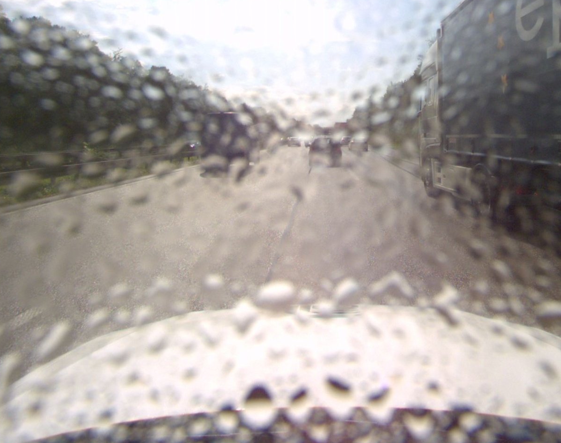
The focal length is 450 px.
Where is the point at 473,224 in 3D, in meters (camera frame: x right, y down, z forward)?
(3.23, 0.05, 7.40)

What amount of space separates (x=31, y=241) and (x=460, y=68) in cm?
778

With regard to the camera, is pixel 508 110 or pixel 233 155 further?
pixel 233 155

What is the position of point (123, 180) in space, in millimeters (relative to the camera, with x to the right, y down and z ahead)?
(-5632, -1545, 16994)

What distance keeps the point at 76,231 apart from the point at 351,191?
688 cm

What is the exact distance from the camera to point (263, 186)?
45.1 feet

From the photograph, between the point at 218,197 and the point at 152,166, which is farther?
the point at 152,166

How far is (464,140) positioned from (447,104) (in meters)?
2.03

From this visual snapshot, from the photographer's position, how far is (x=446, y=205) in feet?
30.5

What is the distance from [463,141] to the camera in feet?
26.7

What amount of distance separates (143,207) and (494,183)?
7210 millimetres

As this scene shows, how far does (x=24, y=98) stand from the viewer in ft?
178

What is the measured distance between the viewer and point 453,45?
8.37 m

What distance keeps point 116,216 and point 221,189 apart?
443 cm

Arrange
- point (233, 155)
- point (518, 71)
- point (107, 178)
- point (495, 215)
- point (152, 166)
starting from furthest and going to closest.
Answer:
point (152, 166) → point (233, 155) → point (107, 178) → point (495, 215) → point (518, 71)

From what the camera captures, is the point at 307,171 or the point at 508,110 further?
the point at 307,171

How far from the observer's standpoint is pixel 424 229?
23.5ft

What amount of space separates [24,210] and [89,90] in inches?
2509

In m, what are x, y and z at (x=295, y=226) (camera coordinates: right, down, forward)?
(0.29, 0.06, 7.73)

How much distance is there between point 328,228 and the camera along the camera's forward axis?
24.7 feet

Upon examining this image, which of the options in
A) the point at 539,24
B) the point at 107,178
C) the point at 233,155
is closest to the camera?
the point at 539,24

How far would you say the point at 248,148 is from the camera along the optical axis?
810 inches

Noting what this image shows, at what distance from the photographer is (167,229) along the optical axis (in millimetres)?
7869
